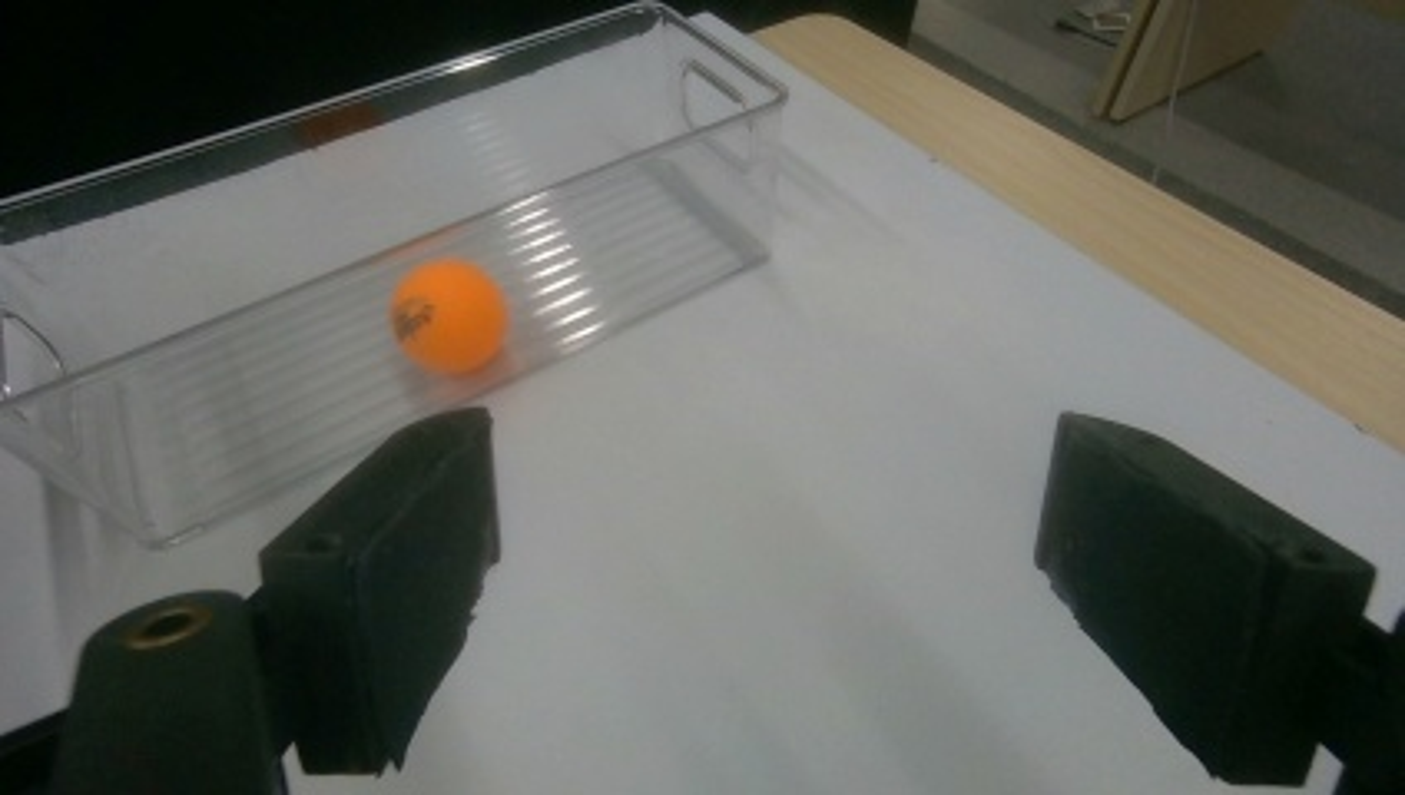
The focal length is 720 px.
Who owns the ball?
Can't tell from the photo

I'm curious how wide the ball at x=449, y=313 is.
My estimate is 3.7 cm.

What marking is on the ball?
It has a small dark printed logo on one side.

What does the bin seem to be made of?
Clear plastic

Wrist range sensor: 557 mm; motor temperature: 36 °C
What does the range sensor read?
The wrist range sensor reads 557 mm.

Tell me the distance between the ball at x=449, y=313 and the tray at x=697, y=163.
Around 9.8 cm.

